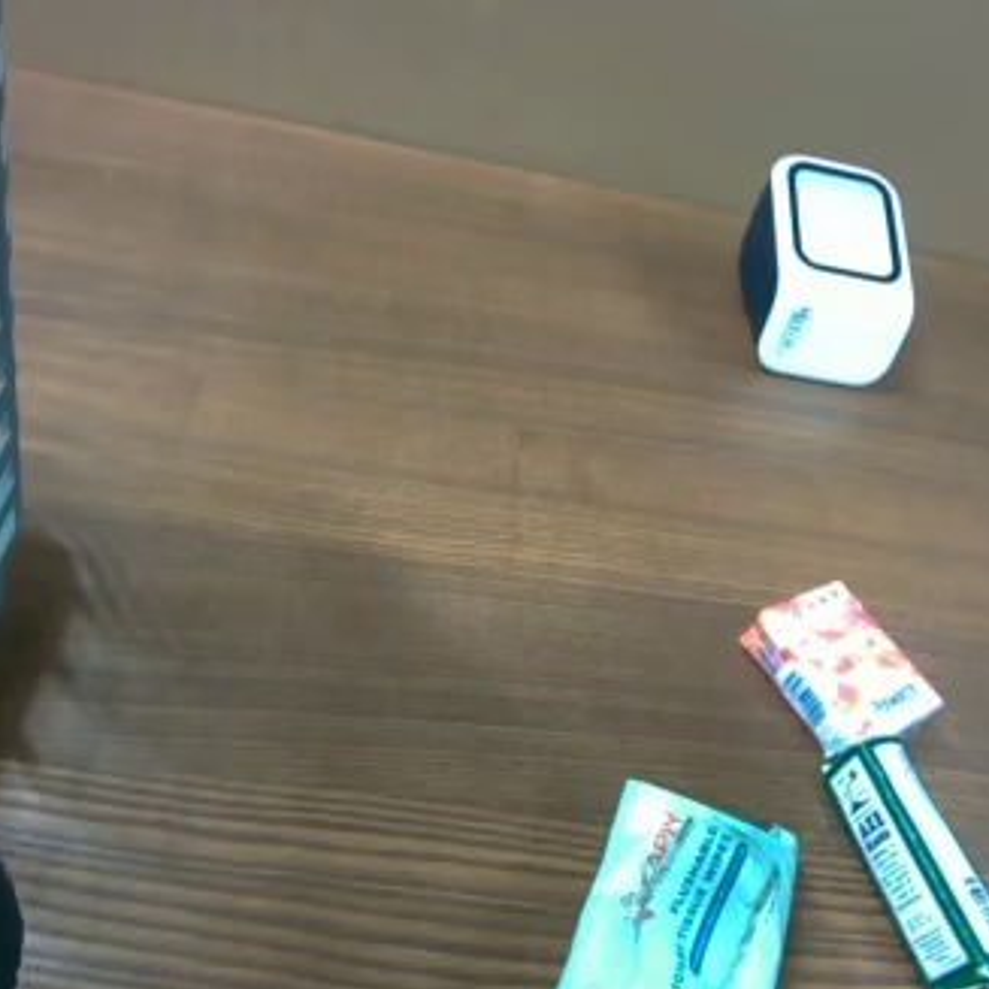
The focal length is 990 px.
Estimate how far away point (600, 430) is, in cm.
53.9
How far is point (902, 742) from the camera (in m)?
0.44
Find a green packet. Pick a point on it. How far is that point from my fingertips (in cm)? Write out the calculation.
Where the fingertips would meet: at (518, 894), depth ≈ 9.5 cm
Green packet: at (963, 948), depth ≈ 35.3 cm
Forward = object depth - fingertip depth = 35.3 - 9.5 = 25.8 cm
Right of the fingertips ≈ 15.8 cm
Down from the fingertips ≈ 11.1 cm
Total distance = √(forward² + right² + down²) = √(25.8² + 15.8² + 11.1²) = 32.2 cm
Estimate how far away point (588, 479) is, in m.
0.51
